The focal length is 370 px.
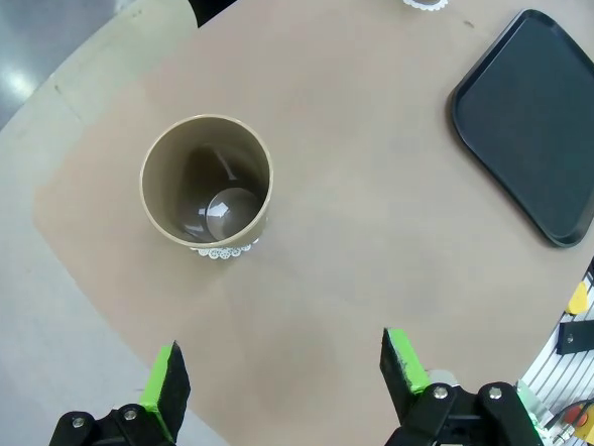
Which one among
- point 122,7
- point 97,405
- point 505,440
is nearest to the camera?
point 505,440

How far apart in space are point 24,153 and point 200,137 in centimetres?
151.0

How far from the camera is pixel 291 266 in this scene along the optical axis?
0.374 metres

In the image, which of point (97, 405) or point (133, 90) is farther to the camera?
point (97, 405)

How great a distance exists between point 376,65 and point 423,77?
0.061 meters

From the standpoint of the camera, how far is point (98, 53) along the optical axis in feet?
4.354

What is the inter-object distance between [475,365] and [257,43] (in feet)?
1.518

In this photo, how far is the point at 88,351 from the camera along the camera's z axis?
1.160 meters

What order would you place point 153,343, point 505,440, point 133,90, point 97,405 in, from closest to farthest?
point 505,440, point 153,343, point 133,90, point 97,405

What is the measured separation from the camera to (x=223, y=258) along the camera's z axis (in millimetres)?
372

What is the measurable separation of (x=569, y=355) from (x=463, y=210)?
43.2 cm

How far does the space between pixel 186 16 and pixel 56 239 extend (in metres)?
1.381

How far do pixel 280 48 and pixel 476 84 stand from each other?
25.4 centimetres

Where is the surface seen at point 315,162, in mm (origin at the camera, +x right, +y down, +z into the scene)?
(20, -65, 390)

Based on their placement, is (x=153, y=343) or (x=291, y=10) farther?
(x=291, y=10)

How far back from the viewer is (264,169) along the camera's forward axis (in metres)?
0.262

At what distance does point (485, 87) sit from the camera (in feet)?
1.351

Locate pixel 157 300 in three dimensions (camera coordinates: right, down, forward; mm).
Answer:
(-147, 82, 362)

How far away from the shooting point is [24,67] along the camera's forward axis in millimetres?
1284

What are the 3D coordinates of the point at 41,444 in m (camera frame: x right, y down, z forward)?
(-1.095, 0.958, 1.081)

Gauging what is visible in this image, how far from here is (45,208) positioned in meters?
0.367

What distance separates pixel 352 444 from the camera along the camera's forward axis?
0.351 metres

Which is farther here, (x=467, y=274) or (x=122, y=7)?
(x=122, y=7)
